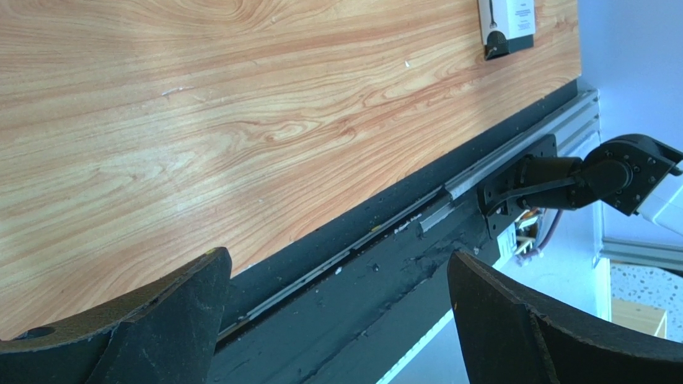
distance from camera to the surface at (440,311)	40.2 cm.
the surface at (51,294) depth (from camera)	19.2 cm.
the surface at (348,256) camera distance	32.9 cm.
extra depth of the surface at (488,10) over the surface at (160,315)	32.5 cm.
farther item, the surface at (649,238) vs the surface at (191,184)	The surface at (649,238).
